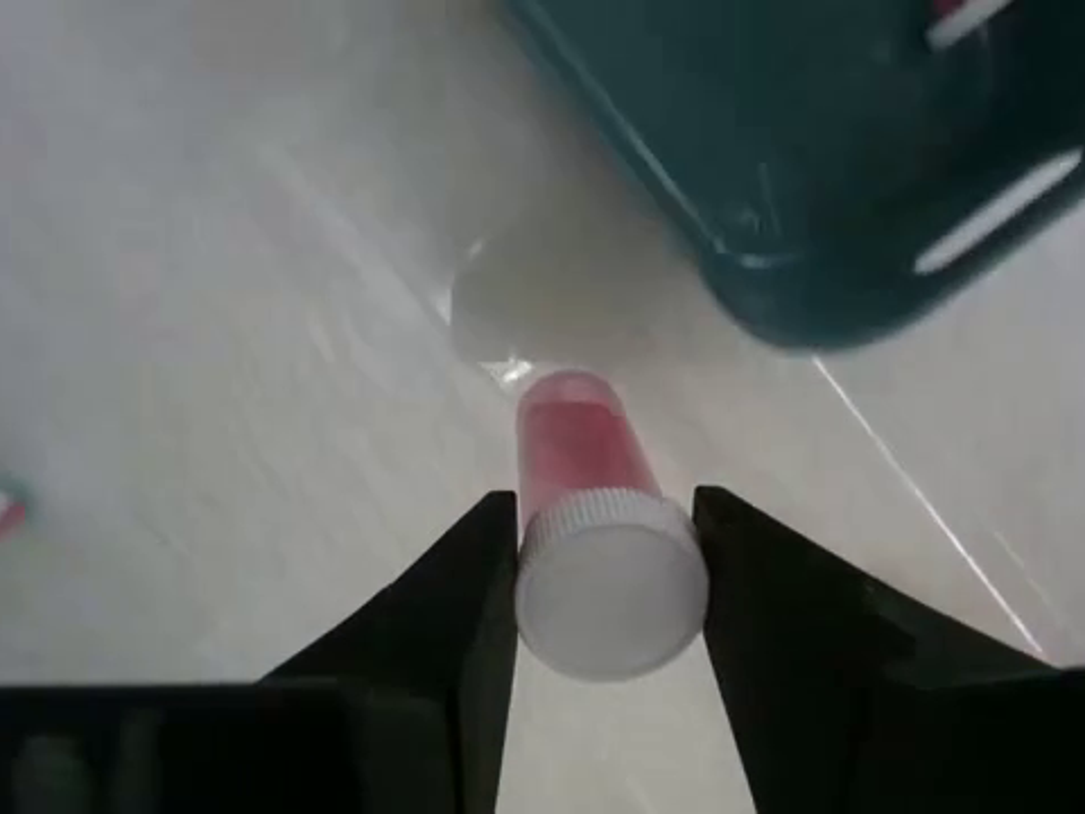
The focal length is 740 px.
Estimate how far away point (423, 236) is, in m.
0.261
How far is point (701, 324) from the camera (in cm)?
26.3
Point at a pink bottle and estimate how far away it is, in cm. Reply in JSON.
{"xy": [611, 595], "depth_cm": 9.6}
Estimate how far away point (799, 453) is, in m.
0.271
